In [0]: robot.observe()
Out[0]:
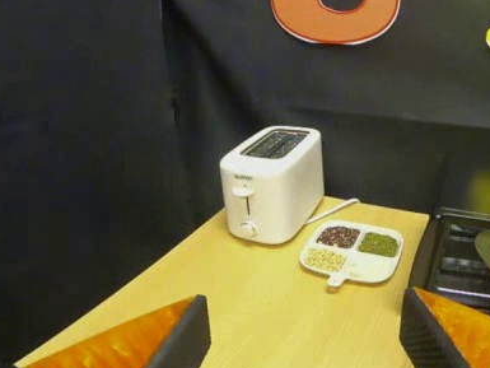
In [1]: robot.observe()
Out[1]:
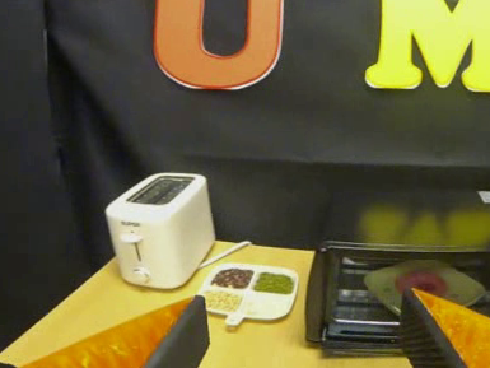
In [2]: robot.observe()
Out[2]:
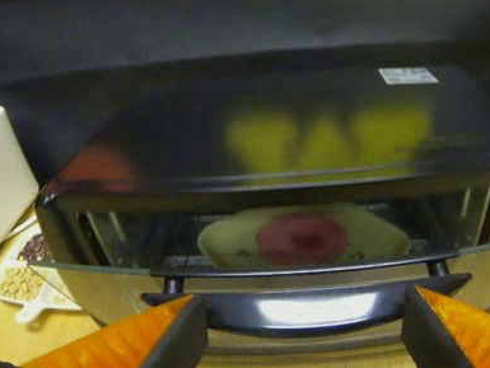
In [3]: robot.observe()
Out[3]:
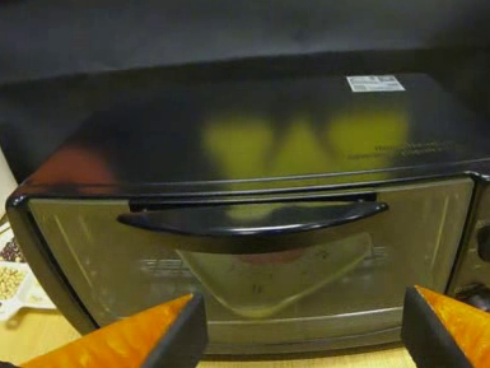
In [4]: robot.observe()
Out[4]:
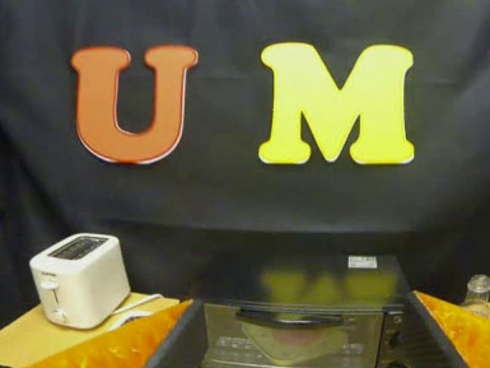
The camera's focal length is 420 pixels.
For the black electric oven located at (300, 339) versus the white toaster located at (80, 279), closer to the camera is the black electric oven.
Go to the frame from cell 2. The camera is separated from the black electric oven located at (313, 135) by 0.23 metres.
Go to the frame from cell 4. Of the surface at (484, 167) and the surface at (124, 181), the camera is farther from the surface at (124, 181).
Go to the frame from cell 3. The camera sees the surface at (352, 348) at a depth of 0.30 metres.
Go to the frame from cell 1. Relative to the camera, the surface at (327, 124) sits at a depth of 0.75 metres.
